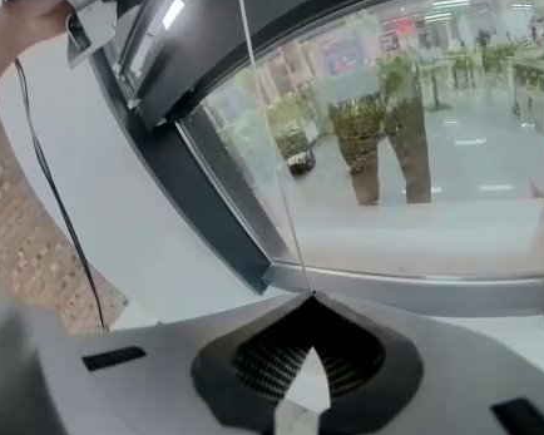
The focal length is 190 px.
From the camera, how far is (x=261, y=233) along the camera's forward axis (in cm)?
66.4

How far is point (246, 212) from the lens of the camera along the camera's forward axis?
0.62 metres

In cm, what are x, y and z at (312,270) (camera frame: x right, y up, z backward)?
(12.5, -17.0, -58.7)

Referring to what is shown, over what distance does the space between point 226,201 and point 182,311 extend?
1.173 ft

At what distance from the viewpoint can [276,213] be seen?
671mm

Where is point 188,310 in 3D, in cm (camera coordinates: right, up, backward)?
(-26.1, -28.2, -55.8)

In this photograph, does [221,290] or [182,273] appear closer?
[182,273]

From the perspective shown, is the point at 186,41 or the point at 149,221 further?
the point at 149,221

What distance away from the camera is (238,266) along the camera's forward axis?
622 millimetres

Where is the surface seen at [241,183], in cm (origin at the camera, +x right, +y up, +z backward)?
(-9.8, 10.5, -60.1)

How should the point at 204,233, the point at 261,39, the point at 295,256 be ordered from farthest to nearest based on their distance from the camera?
1. the point at 295,256
2. the point at 204,233
3. the point at 261,39

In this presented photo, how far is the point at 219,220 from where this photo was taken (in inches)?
22.32

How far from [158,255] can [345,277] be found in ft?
1.68

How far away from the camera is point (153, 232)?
0.47 m

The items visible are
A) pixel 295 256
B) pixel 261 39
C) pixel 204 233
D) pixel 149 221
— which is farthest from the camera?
pixel 295 256

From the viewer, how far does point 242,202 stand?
1.992 feet

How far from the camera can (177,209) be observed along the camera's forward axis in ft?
1.64

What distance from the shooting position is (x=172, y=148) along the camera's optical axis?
0.45 m

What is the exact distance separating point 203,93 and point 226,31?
0.573ft

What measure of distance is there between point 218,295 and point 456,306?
67.3 cm

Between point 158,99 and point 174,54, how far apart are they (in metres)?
0.11

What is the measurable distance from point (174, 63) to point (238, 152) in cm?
33.3

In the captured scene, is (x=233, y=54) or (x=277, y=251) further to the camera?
(x=277, y=251)
